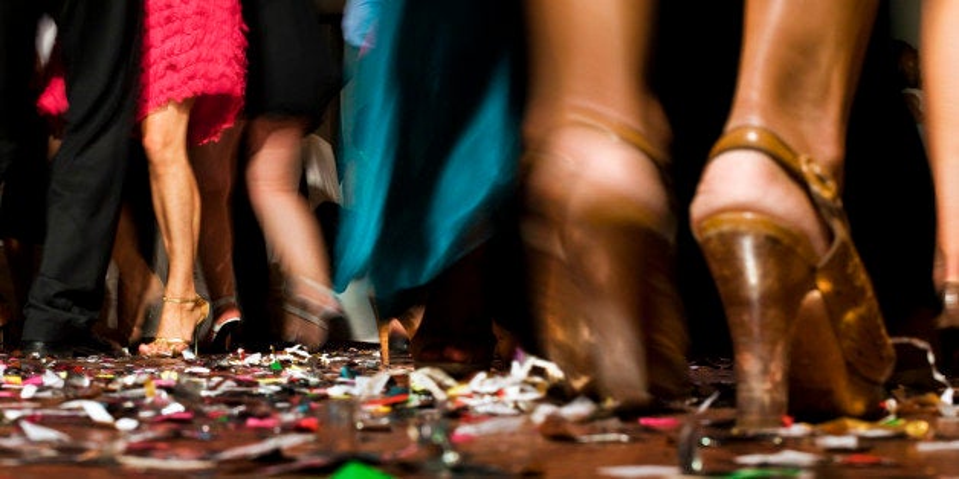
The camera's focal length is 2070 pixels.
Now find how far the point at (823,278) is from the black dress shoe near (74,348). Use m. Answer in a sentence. The segment joining the black dress shoe near (74,348) and the point at (823,278) has a length of 2.25 m.
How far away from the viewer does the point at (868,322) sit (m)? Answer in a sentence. Relative to the camera, the point at (868,322) sits at a depth of 1.89 m.
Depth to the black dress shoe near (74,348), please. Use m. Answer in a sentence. As far as I can tell, the black dress shoe near (74,348) is 3.83 m from the camera.
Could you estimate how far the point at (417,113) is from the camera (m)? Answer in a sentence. The camera sees the point at (417,113) at a depth of 2.53 m.
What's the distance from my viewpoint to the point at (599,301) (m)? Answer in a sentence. The z-distance from the camera to the point at (599,301) is 1.94 m.
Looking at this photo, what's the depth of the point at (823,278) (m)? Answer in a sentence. Looking through the camera, the point at (823,278) is about 1.85 m away.
